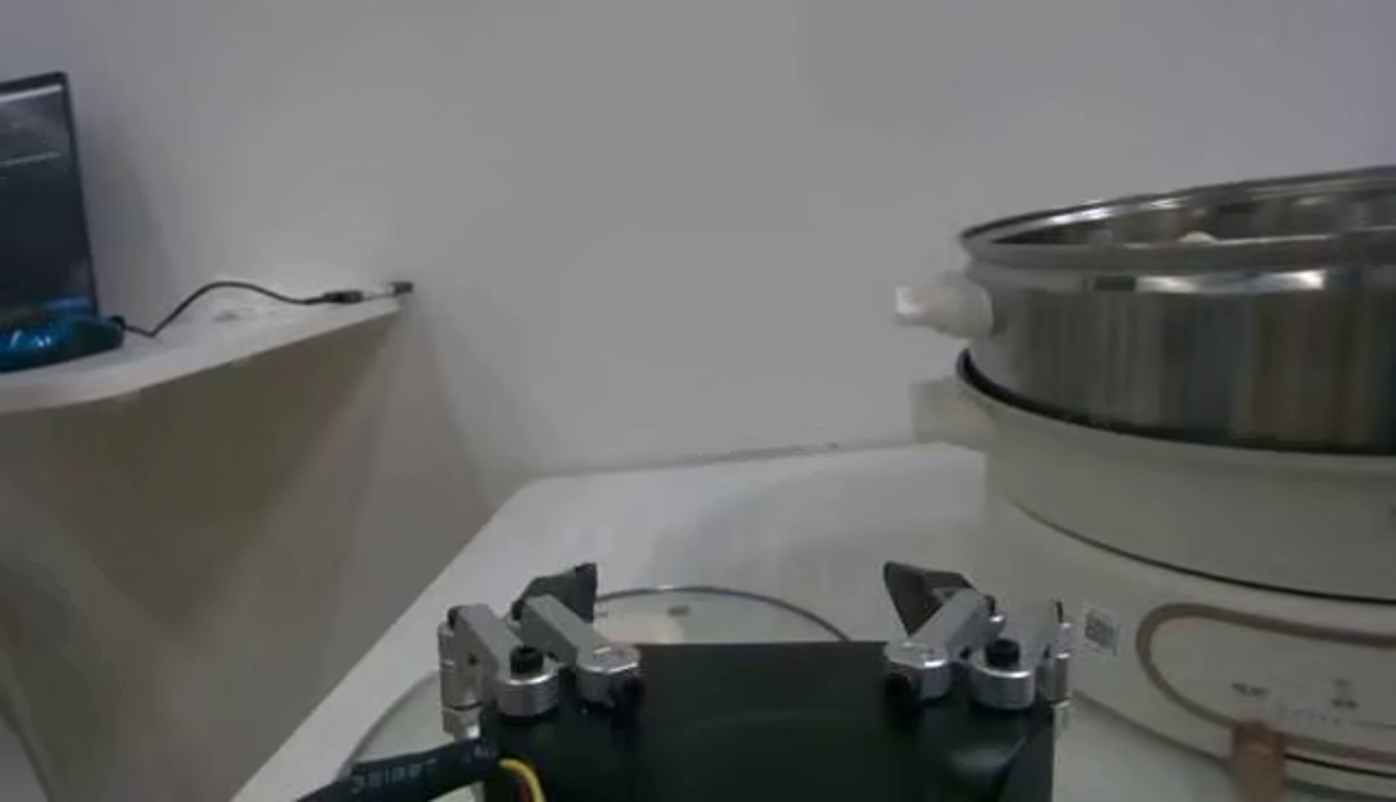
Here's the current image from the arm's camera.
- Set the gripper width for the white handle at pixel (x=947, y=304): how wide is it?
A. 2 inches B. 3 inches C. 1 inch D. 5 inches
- A. 2 inches
